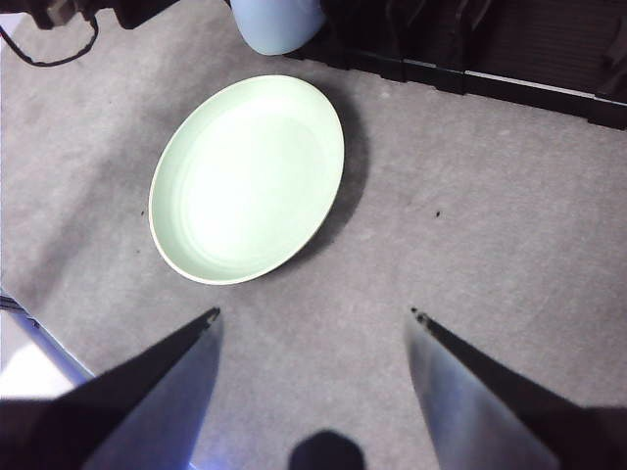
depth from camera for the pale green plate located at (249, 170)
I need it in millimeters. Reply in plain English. Looks like 415 millimetres.
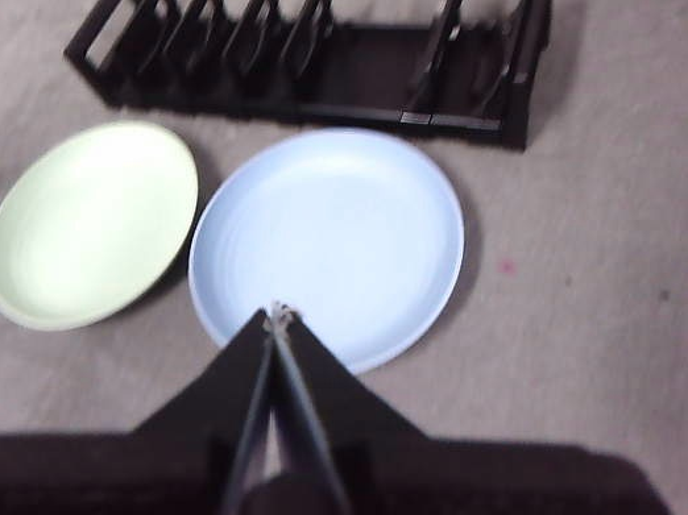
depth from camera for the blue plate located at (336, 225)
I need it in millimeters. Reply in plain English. Looks like 453 millimetres.
